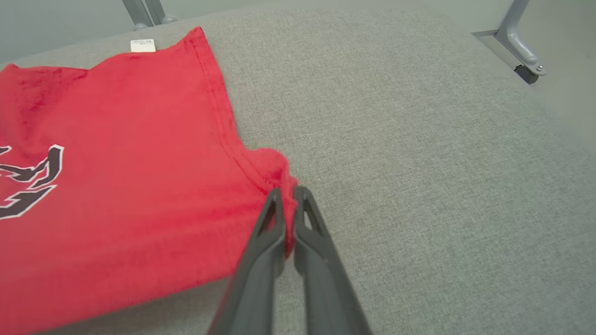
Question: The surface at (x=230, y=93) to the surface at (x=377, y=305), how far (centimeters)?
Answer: 22.2 cm

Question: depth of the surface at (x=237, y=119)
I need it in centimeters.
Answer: 25.1 cm

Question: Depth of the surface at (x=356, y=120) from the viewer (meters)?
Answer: 0.256 m

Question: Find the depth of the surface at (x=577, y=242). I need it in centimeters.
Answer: 20.2 cm

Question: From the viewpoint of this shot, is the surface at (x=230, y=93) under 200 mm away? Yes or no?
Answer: no

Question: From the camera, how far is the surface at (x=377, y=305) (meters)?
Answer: 0.179 m

